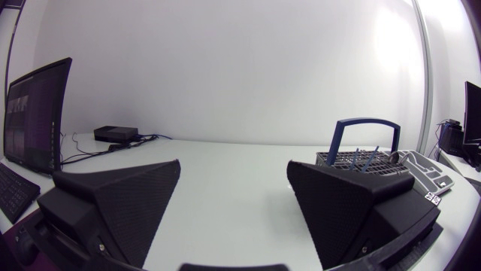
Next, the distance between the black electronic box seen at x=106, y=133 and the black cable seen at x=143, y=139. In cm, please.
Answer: The distance is about 20.9 cm.
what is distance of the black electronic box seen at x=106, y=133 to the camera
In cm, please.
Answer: I'd estimate 67.2 cm.
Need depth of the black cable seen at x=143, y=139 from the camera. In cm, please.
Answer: About 74.7 cm.
